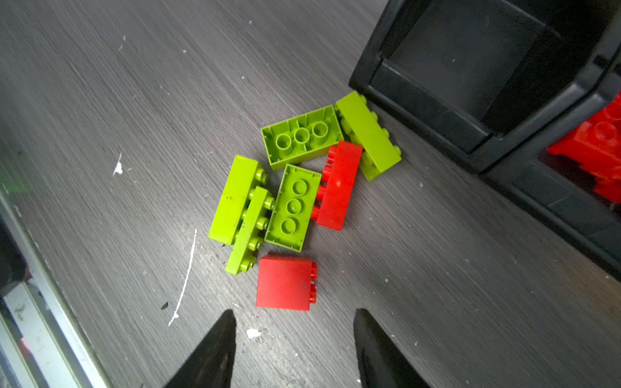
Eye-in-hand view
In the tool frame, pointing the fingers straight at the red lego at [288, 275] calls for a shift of 0.2 inches left and 1.3 inches down.
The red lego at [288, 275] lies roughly 2.5 inches from the fingertips.
